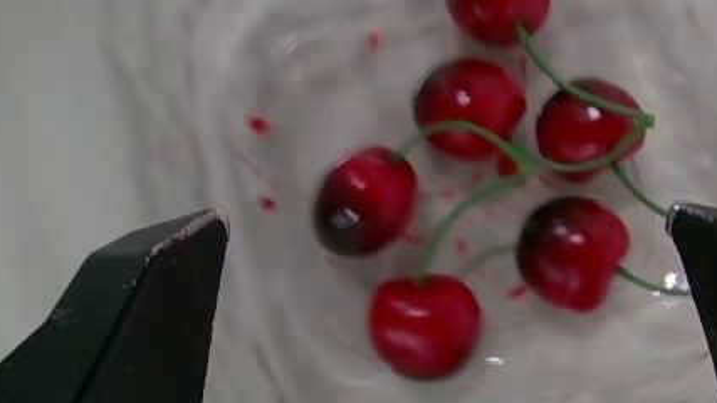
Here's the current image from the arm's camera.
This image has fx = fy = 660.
Query: Measure the width of the red cherry at <422, 324> from the image. In cm, please. Just the number.
Result: 3.1
Query: How much distance lies between the green stem at <647, 120> and the red cherry at <422, 324>, point to point, in cm? Just the number.
Result: 8.4
